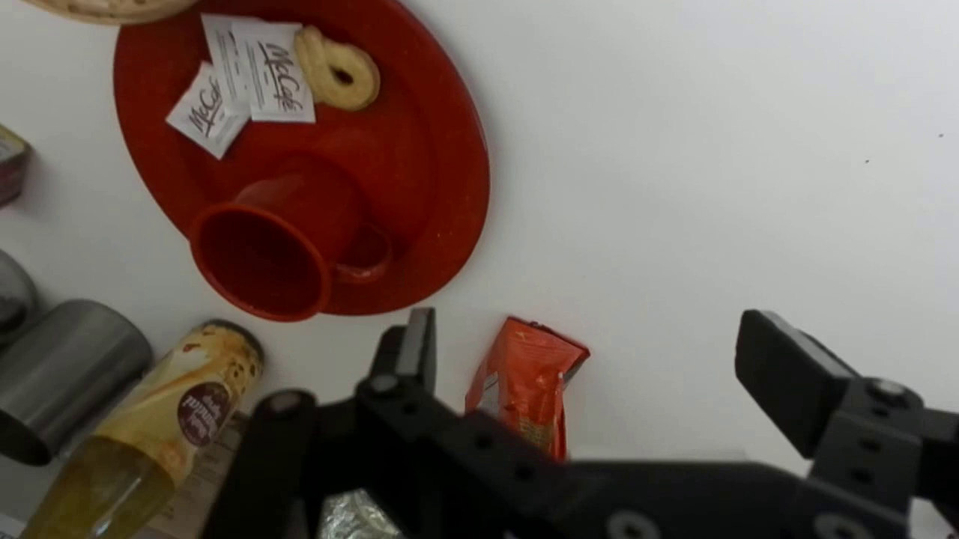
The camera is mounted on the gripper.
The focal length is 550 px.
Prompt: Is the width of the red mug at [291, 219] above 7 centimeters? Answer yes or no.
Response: yes

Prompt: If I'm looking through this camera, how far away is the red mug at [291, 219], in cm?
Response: Maybe 33 centimeters.

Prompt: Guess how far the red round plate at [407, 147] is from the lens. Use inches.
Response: Depth: 15 inches.

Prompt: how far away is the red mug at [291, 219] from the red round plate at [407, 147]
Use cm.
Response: About 10 centimeters.

